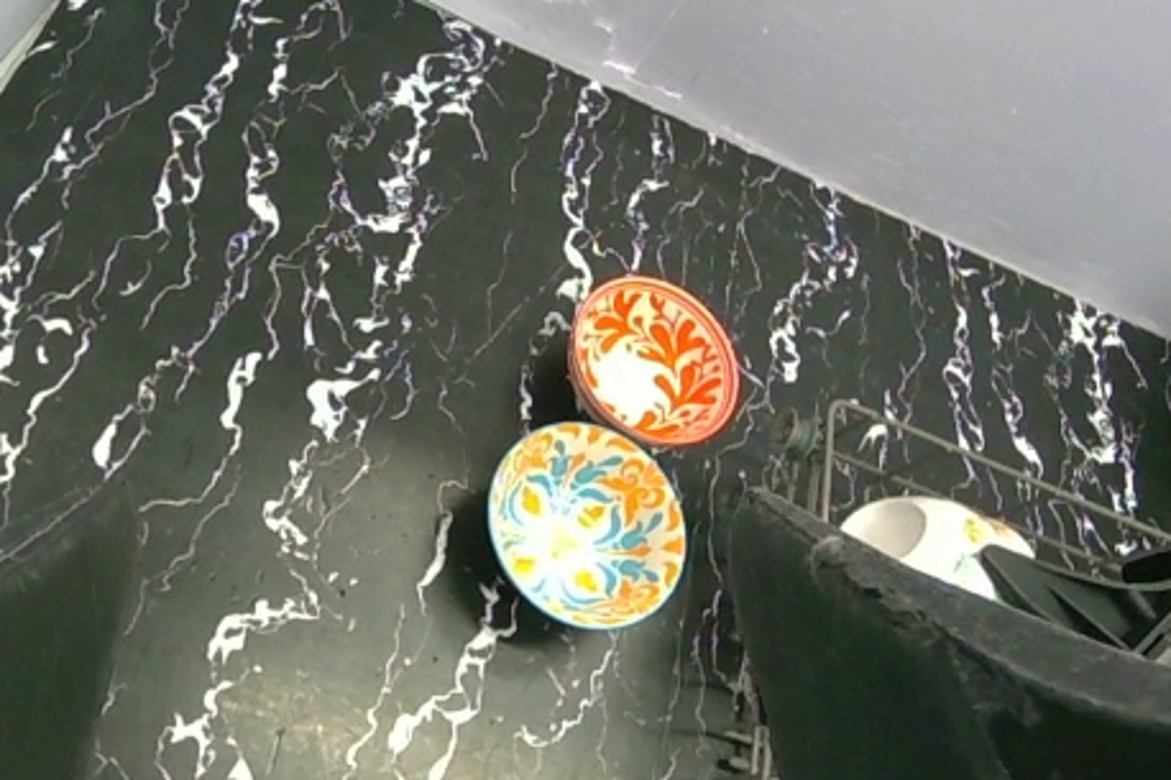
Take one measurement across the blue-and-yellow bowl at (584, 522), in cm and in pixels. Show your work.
True span ≈ 11.9 cm
Edges: (586, 423), (586, 627)
Span in pixels = 627 − 423 = 204 px
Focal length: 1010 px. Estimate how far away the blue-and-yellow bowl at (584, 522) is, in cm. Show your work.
Distance from the camera = focal length × true span ÷ span in pixels = 1010 × 11.9 ÷ 204 = 58.9 cm
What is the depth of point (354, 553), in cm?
57.3
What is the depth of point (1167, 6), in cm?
65.0
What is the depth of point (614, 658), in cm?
59.6
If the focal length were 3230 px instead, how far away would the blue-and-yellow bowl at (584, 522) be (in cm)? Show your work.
Distance from the camera = focal length × true span ÷ span in pixels = 3230 × 11.9 ÷ 204 = 188.4 cm
